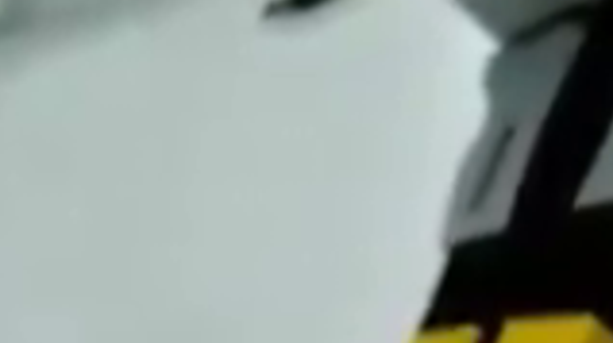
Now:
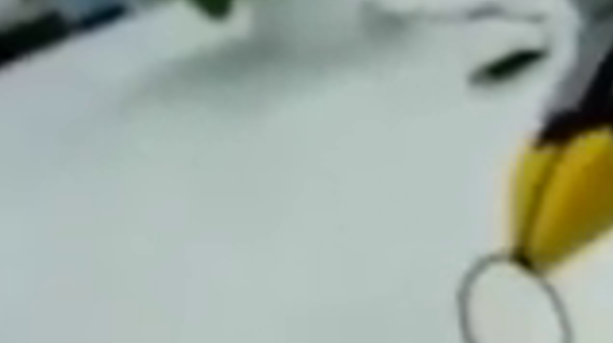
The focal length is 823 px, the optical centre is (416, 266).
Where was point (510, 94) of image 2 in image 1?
[320, 27]
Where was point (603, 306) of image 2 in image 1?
hidden
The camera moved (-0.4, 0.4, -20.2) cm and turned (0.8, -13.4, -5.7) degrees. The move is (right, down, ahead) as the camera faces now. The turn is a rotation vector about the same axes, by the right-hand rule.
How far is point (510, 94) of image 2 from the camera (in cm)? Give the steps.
Same point in image 1: (320, 27)
Lens distortion: too large to triangulate
Depth by eye ≈ 73.8 cm
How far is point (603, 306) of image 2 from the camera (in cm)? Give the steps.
Same point in image 1: hidden, so can't triangulate
Depth by eye ≈ 41.9 cm
